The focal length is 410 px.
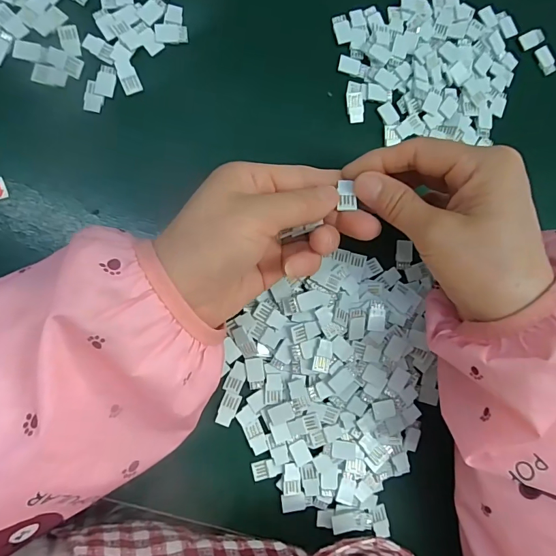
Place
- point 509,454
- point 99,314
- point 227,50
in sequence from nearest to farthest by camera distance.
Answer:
point 99,314 → point 509,454 → point 227,50

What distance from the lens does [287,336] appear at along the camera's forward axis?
0.27 m

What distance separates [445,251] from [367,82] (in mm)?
158

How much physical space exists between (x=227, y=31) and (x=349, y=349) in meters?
0.23

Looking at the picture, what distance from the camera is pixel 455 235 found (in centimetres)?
20.1

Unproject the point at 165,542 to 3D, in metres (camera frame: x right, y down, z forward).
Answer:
(-0.063, 0.146, 0.228)

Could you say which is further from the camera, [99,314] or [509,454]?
[509,454]

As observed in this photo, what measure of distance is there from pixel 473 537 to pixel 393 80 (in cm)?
30.3

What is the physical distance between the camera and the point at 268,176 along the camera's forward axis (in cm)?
23.2

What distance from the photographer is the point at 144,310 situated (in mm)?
180

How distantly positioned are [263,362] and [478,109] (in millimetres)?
244

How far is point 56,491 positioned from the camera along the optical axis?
0.620 feet

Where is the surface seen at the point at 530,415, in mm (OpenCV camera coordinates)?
(113, 62, 185)

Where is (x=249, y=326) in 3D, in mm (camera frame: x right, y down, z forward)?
(-18, 32, 266)

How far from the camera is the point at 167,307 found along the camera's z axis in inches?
7.35

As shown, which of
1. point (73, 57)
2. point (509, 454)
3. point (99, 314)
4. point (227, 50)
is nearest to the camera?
point (99, 314)

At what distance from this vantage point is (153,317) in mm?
182

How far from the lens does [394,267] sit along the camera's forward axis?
0.29 metres

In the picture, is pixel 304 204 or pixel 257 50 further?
pixel 257 50

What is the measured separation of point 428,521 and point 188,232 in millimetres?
278

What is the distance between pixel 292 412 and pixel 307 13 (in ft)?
0.92

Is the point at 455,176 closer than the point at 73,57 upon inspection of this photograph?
Yes

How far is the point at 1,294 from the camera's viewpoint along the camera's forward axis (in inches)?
7.82
